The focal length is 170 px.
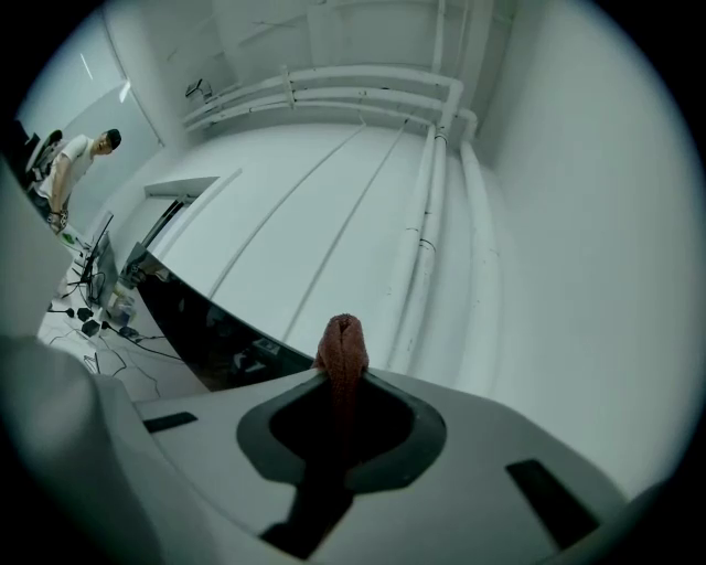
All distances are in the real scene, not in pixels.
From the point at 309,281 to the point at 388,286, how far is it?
0.742 feet

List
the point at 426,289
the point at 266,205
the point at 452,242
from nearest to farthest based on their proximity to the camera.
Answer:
the point at 426,289
the point at 452,242
the point at 266,205

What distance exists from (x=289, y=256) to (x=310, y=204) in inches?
9.59

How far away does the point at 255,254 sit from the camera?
499 mm

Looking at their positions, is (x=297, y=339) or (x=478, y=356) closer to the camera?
(x=478, y=356)

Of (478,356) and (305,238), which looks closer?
(478,356)

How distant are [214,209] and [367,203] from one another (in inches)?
28.49

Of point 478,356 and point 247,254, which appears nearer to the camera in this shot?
point 478,356

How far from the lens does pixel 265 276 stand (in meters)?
0.464

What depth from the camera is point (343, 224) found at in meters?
0.537

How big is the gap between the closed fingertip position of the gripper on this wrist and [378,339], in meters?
0.186

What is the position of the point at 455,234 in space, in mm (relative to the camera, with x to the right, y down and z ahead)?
(368, -182, 510)

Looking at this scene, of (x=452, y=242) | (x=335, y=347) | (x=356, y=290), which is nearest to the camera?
(x=335, y=347)

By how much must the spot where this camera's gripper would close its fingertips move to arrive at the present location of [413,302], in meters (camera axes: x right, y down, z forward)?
(0.140, -0.019, 0.227)

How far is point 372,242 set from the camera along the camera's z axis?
0.503 m

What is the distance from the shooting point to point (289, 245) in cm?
50.7

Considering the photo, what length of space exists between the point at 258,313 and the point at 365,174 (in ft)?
2.327

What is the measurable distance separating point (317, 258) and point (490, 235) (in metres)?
0.512

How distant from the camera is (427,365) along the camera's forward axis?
350 mm

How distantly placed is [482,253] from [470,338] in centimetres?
22.9

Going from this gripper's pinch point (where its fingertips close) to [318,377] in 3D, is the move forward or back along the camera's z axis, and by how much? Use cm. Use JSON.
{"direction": "back", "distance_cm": 2.1}

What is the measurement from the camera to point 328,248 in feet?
1.628

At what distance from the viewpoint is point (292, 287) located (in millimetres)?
445

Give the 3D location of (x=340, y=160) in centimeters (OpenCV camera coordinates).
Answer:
(-4.7, -65.0, 73.8)

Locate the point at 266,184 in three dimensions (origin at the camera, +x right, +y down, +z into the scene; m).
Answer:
(-0.396, -0.486, 0.675)

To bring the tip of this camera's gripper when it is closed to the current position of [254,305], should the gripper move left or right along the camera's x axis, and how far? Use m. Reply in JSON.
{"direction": "left", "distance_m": 0.258}

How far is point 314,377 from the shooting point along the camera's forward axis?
85mm
